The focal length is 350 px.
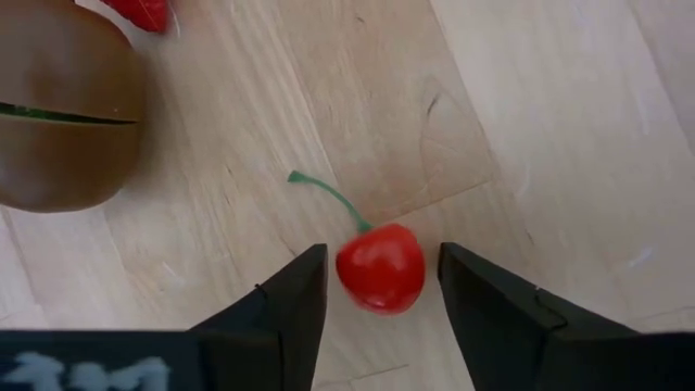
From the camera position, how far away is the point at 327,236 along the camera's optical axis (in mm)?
116

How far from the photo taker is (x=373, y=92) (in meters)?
0.110

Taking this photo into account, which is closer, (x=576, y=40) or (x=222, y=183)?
(x=576, y=40)

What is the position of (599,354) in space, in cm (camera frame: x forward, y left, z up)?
(4.6, -3.3, -2.1)

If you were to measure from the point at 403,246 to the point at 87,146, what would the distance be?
9.6 cm

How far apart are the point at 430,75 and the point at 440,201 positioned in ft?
0.126

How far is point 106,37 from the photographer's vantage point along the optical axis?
0.339ft

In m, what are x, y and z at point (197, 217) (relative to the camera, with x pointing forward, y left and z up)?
(0.127, 0.055, -0.007)

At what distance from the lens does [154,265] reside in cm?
13.2

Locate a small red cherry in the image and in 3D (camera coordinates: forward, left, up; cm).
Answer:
(380, 267), at (9.9, -0.9, -2.0)

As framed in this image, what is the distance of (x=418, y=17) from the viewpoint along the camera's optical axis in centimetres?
10.6

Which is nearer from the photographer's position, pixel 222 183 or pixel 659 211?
pixel 659 211

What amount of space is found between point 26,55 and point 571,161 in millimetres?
149

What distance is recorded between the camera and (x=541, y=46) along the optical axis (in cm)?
9.9

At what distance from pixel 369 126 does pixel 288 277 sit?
0.181ft

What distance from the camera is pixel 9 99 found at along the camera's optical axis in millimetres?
89

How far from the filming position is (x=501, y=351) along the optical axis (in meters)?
0.070

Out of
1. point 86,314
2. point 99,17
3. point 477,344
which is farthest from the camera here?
point 86,314
